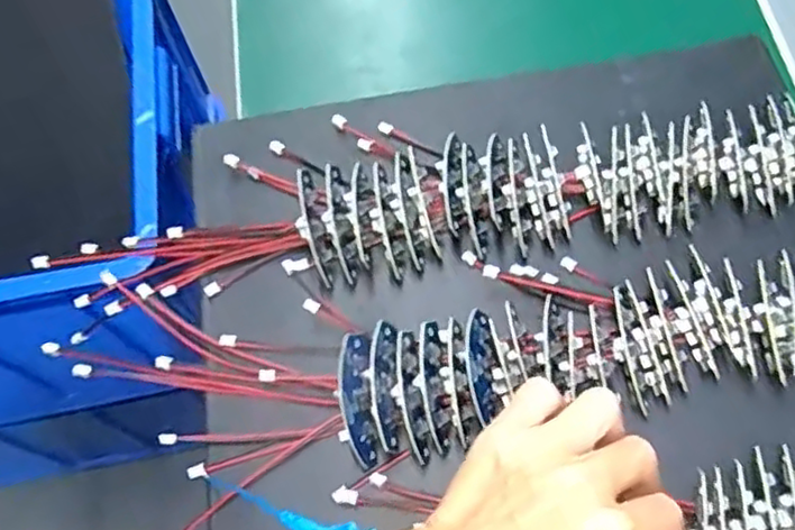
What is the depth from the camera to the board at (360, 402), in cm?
36.6
